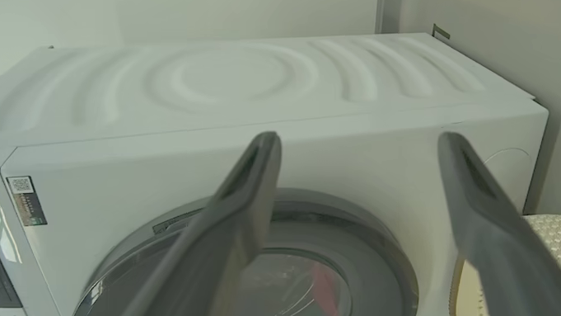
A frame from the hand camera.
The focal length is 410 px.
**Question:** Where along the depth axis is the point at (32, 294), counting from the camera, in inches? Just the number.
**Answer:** 18

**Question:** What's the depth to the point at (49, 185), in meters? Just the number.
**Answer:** 0.40

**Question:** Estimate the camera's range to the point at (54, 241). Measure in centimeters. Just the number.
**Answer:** 43

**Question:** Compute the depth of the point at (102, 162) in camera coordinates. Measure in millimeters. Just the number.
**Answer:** 399

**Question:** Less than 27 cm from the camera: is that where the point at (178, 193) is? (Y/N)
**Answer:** N

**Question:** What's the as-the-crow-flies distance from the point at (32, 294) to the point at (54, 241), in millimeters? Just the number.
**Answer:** 76

